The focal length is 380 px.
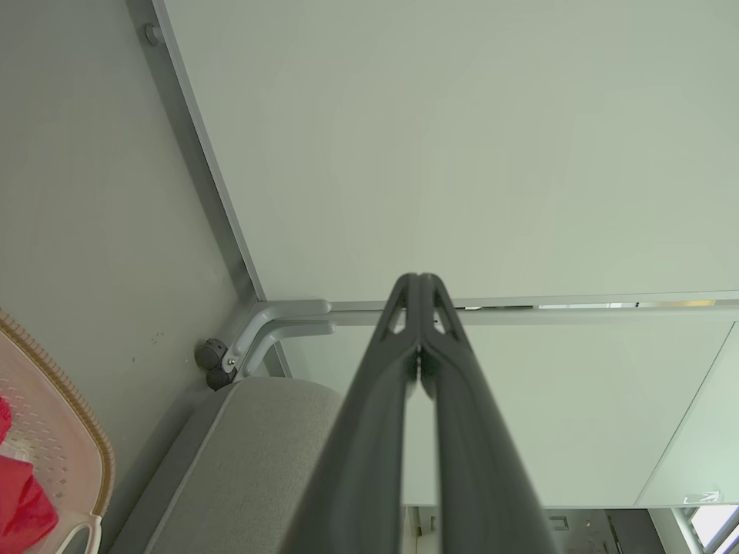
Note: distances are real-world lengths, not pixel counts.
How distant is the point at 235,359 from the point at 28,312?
40.0 centimetres

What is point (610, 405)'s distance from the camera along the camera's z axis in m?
1.025

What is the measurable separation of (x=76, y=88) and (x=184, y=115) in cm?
23.8

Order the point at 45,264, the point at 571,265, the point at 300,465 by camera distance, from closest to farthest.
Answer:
1. the point at 45,264
2. the point at 300,465
3. the point at 571,265

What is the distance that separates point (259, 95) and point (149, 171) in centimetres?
23.9

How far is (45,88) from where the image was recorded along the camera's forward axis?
51.4 centimetres

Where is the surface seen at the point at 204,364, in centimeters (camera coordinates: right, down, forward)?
(-34.1, 18.2, 82.4)

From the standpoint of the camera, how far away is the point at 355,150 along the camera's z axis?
70.7 cm

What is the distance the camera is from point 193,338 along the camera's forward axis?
0.811m

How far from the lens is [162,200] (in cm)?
72.6

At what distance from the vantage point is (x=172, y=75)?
29.35 inches

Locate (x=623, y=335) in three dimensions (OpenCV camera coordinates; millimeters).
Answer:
(630, 146, 878)

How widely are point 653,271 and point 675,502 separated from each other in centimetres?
106.2

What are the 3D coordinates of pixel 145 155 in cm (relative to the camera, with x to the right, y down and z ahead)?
(-39.2, -21.5, 68.8)

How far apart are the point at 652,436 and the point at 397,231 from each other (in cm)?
105.1

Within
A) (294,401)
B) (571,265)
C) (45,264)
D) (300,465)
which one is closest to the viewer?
(45,264)

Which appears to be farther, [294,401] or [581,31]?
[294,401]

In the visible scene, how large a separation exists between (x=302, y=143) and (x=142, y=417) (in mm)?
555

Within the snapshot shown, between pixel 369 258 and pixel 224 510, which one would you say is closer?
pixel 224 510

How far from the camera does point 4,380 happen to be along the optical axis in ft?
1.249

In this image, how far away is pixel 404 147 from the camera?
0.690m

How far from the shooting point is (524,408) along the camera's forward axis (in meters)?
1.074

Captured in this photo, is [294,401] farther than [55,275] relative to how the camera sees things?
Yes
